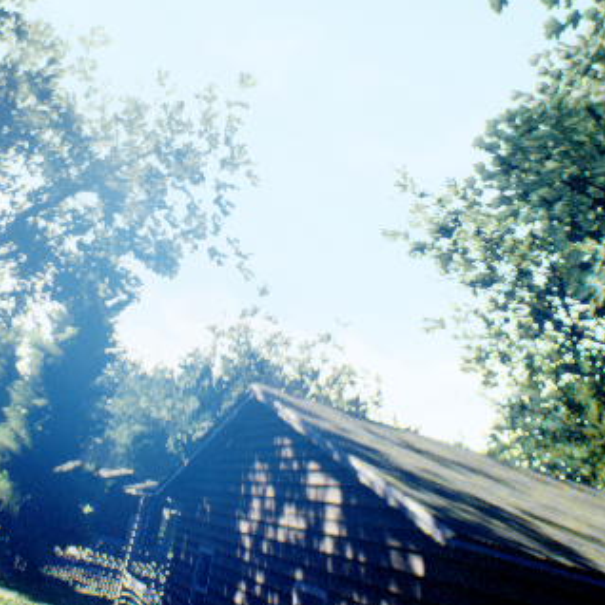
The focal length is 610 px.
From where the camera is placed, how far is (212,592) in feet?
43.9

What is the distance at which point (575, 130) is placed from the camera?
12.2 metres

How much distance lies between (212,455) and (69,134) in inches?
480

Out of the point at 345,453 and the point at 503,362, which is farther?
the point at 503,362

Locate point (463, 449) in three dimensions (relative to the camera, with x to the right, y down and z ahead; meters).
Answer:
(3.26, 3.01, 14.64)

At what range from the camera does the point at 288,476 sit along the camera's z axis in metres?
11.8

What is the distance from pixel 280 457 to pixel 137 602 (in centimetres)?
918

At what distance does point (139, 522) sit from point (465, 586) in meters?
15.0

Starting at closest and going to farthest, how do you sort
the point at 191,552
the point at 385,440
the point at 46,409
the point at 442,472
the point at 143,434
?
the point at 442,472, the point at 385,440, the point at 191,552, the point at 46,409, the point at 143,434

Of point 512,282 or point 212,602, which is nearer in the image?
point 212,602

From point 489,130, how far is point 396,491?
8785 mm

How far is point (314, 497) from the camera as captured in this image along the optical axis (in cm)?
1069

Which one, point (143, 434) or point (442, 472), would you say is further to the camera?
point (143, 434)

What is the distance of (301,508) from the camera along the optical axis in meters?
11.0

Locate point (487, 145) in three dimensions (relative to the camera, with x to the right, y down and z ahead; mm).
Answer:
(3948, -3554, 13926)

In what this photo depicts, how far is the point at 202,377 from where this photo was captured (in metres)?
80.4

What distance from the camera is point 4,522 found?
86.1ft

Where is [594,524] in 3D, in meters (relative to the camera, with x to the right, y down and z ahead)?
(4.21, 3.18, 10.74)

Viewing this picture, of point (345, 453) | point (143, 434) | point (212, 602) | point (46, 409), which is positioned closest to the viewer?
point (345, 453)

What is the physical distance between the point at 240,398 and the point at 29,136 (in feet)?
43.4

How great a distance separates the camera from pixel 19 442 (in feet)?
92.8

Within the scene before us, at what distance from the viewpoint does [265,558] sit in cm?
1167

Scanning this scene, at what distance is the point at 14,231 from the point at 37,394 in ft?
44.9
